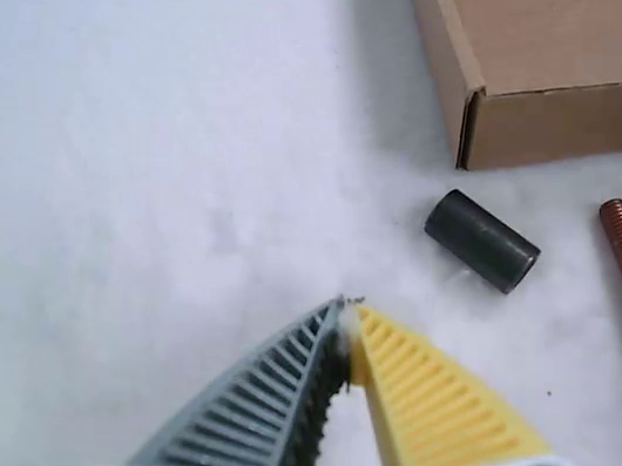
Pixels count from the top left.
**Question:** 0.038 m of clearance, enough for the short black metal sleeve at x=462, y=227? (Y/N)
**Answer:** Y

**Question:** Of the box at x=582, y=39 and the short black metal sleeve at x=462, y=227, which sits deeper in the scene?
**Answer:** box

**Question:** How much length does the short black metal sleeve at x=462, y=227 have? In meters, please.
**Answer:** 0.036

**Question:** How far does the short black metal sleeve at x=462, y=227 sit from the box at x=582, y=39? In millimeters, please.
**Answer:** 105

